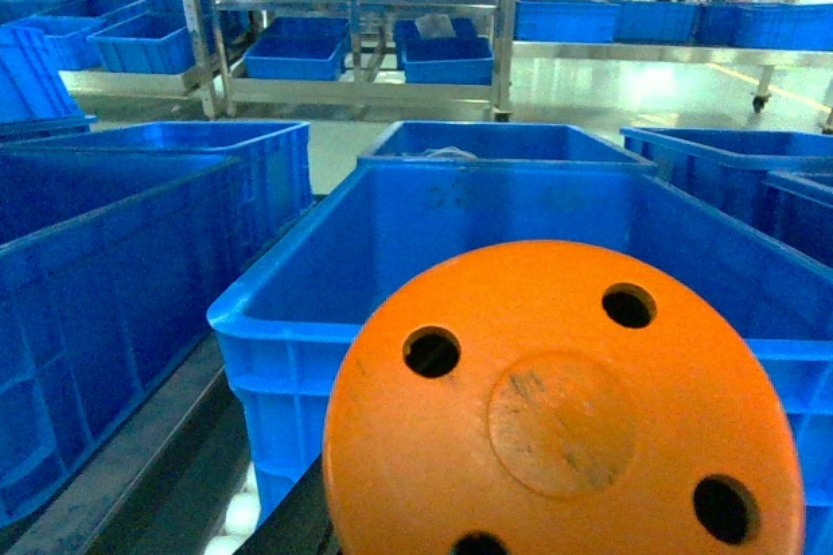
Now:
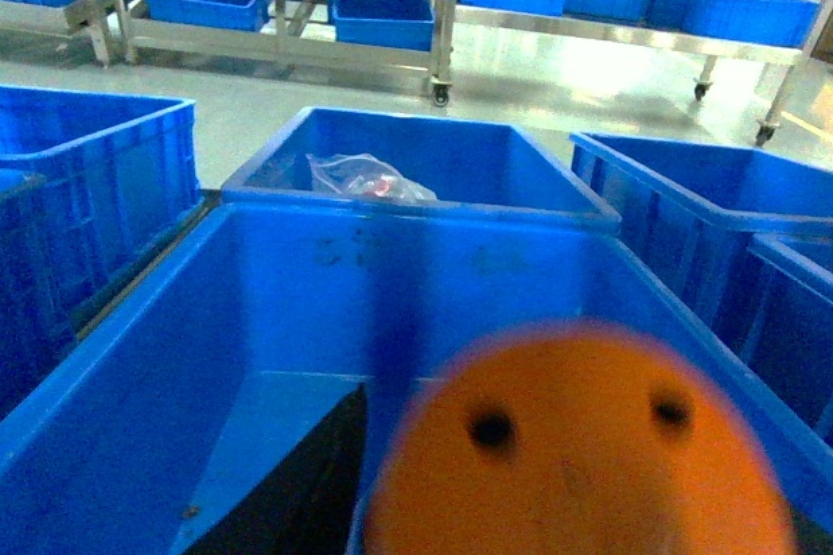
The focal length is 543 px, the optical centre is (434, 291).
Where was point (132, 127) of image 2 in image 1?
[274, 137]
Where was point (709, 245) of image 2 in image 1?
[735, 187]
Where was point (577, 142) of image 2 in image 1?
[627, 134]
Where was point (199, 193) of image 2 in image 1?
[312, 197]
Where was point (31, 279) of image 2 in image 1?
[231, 227]
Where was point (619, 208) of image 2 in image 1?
[664, 178]
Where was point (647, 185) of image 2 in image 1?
[684, 151]
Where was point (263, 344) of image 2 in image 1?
[387, 271]
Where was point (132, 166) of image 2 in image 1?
[274, 166]
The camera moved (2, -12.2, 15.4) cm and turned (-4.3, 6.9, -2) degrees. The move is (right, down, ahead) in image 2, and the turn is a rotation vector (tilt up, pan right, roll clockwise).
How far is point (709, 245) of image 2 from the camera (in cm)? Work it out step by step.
In image 1: (735, 187)
Lens distortion: small
Without the rotation = (735, 187) rotated by (4.3, -6.9, 2) degrees = (662, 160)
Parallax in y = 160 - 245 = -85 px
Pixels from centre = 160 - 291 = -131 px
Depth = (focal length * move down - pixels from centre * move ahead) / parallax = (543 * (-12.2) - (-131) * 15.4) / (-85) = (-6624.6 - (-2017.4)) / (-85) = -4607.2 / (-85) = 54.2 cm
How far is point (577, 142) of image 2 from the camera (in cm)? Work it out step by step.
In image 1: (627, 134)
Lens distortion: small
Without the rotation = (627, 134) rotated by (4.3, -6.9, 2) degrees = (566, 101)
Parallax in y = 101 - 142 = -41 px
Pixels from centre = 101 - 291 = -190 px
Depth = (focal length * move down - pixels from centre * move ahead) / parallax = (543 * (-12.2) - (-190) * 15.4) / (-41) = (-6624.6 - (-2926)) / (-41) = -3698.6 / (-41) = 90.2 cm
